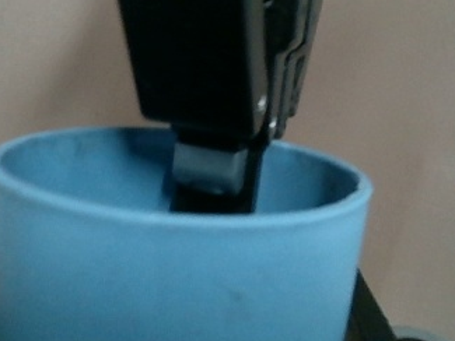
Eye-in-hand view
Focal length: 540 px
**gap between jaw tips and the cup at (177, 291) in inches? Just the number.**
3.1

